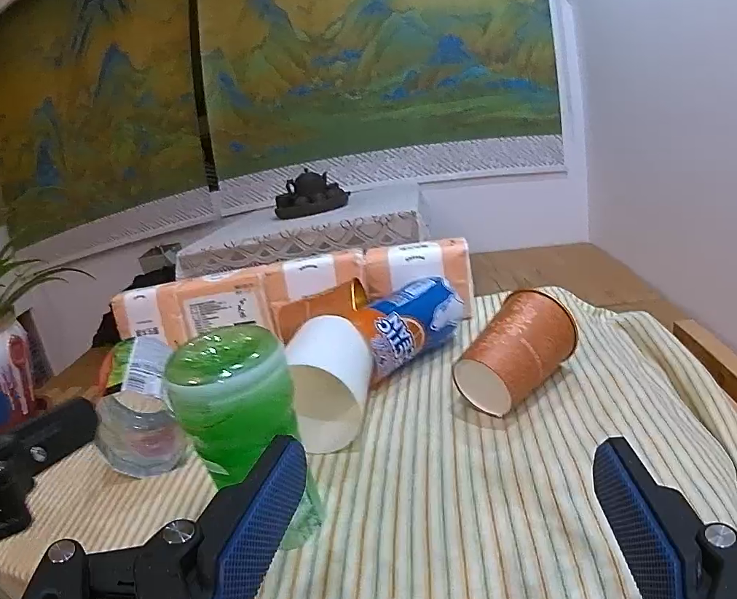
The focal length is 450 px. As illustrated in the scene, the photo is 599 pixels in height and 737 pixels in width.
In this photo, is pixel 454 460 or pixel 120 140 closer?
pixel 454 460

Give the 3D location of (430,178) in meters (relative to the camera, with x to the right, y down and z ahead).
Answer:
(0.240, -0.494, 1.775)

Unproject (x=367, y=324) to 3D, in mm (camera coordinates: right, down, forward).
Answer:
(-1, 21, 370)

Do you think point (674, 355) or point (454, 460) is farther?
point (674, 355)

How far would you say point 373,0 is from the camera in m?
1.535

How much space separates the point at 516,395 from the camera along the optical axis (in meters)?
0.298

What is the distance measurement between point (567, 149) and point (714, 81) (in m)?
0.936

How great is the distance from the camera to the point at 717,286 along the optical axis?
34.74 inches

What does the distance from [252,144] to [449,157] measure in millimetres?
827

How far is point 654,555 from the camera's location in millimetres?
62

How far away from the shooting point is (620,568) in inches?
6.56

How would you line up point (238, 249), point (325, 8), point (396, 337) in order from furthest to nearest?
point (325, 8)
point (238, 249)
point (396, 337)

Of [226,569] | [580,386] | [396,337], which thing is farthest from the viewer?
[396,337]

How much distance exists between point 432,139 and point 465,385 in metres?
1.573

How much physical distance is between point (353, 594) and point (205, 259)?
116.7 centimetres

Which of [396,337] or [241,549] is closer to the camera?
[241,549]

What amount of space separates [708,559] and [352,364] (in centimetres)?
27.4

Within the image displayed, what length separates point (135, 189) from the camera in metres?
1.877

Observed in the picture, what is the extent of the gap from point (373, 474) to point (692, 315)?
1159 mm

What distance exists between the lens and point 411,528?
23.3 centimetres

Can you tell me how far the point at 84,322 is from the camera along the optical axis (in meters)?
2.126

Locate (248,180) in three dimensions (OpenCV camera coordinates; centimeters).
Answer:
(-52.6, -50.7, 184.5)

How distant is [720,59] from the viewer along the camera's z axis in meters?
0.680
